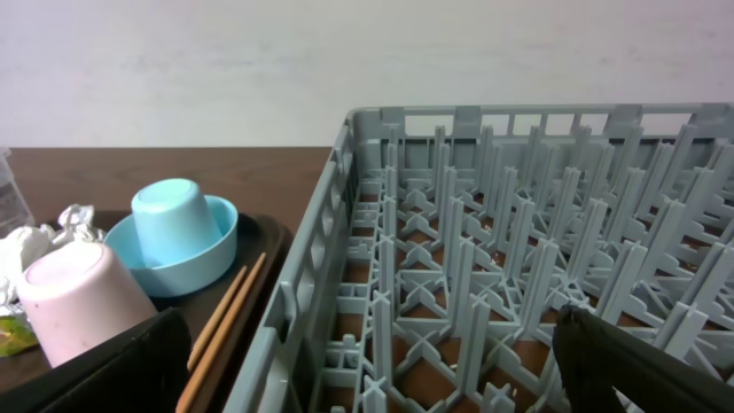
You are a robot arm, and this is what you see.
The camera's distance to the surface at (90, 124) comes out to 63.0 centimeters.
In this image, the depth of the surface at (426, 173) is roughly 46.5 centimeters.
The range from the camera to the surface at (516, 326) is 27.3 centimeters.
From the viewpoint of this photo, the surface at (161, 100) is 59.3 centimeters away.
The surface at (90, 124) and the surface at (426, 173) are 57.8 centimeters apart.
